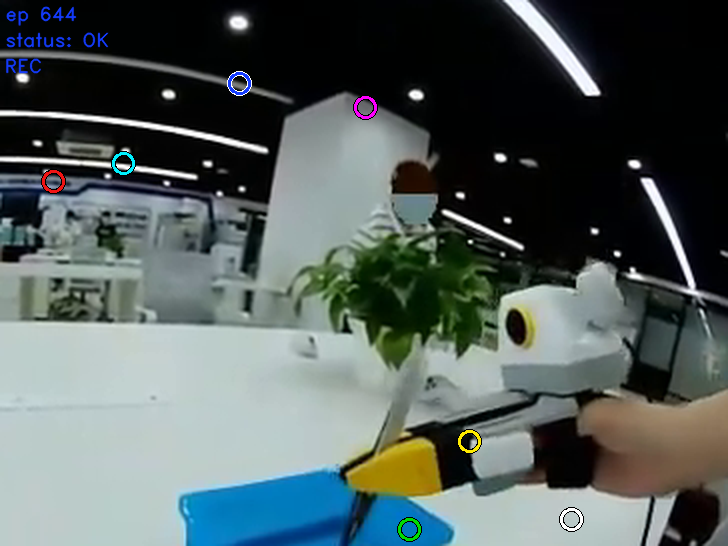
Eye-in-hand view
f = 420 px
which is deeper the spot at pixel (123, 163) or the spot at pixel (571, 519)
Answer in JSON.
{"result": "spot at pixel (123, 163)"}
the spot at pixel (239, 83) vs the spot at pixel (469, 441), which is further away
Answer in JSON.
{"result": "spot at pixel (239, 83)"}
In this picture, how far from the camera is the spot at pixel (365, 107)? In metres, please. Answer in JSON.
{"result_m": 3.19}
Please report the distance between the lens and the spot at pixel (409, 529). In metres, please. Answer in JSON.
{"result_m": 0.28}
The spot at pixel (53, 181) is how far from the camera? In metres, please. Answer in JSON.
{"result_m": 4.00}
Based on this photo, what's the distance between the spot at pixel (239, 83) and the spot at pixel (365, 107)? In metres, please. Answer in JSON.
{"result_m": 1.18}
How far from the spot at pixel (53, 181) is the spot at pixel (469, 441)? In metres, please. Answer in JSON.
{"result_m": 5.46}
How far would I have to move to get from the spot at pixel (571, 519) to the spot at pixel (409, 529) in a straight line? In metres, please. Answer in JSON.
{"result_m": 0.26}
